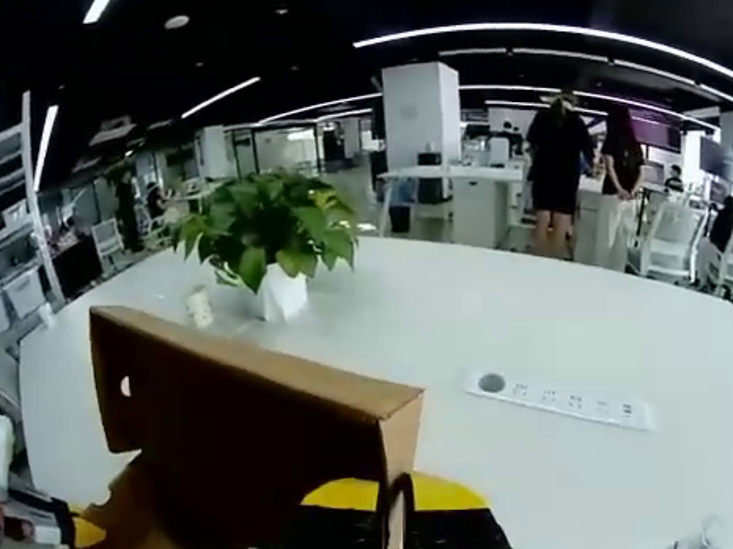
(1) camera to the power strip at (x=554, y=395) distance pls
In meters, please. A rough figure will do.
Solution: About 0.39 m.
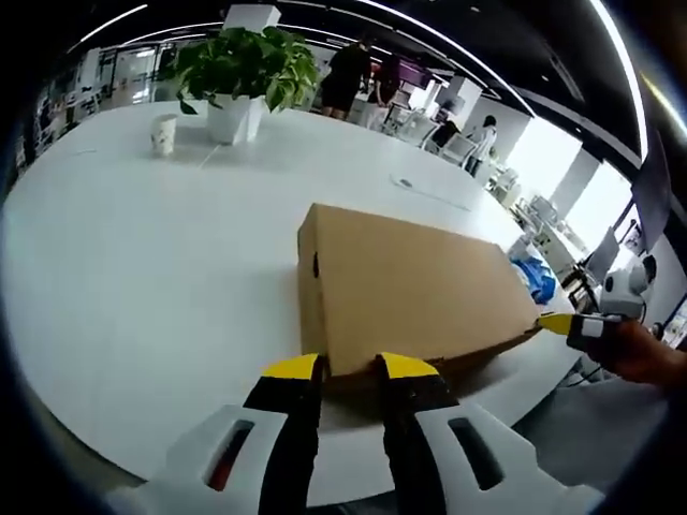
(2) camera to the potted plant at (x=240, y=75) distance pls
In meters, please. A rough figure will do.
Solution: About 0.30 m.
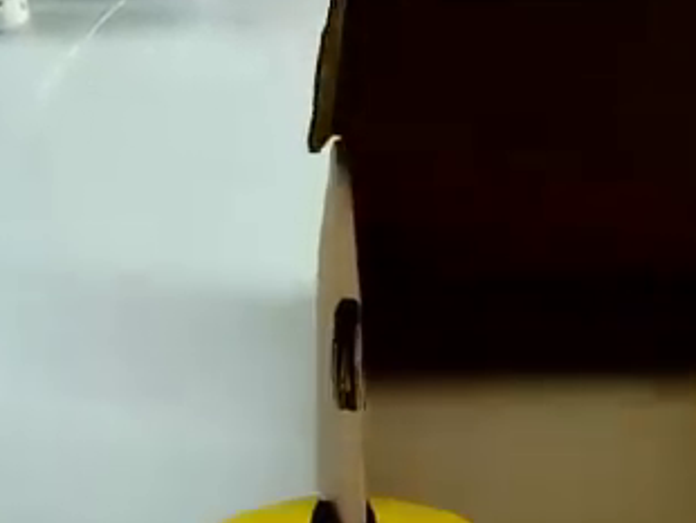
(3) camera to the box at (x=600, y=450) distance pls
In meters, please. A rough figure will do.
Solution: About 0.18 m.
